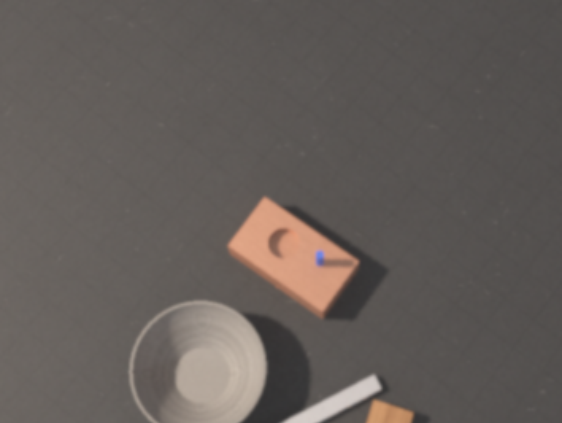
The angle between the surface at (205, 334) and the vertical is 44 deg.
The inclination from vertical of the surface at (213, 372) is 90 deg.
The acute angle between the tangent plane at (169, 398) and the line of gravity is 43 deg.
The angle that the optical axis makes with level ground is 74 deg.
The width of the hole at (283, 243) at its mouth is 2 cm.
